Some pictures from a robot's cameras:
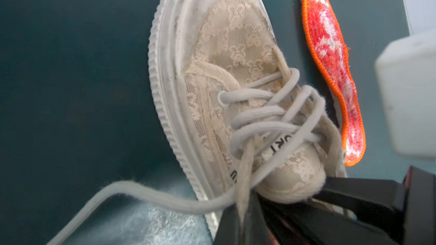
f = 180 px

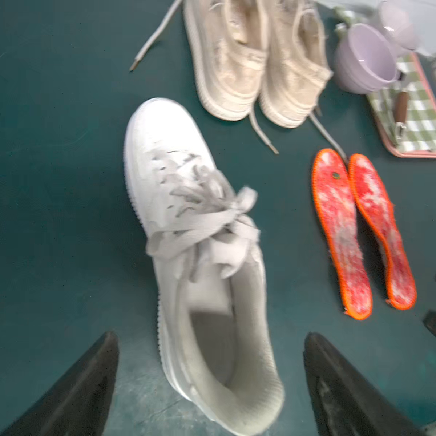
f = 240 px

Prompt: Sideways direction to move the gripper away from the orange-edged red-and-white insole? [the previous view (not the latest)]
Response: left

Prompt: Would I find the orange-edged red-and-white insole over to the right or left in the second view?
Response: right

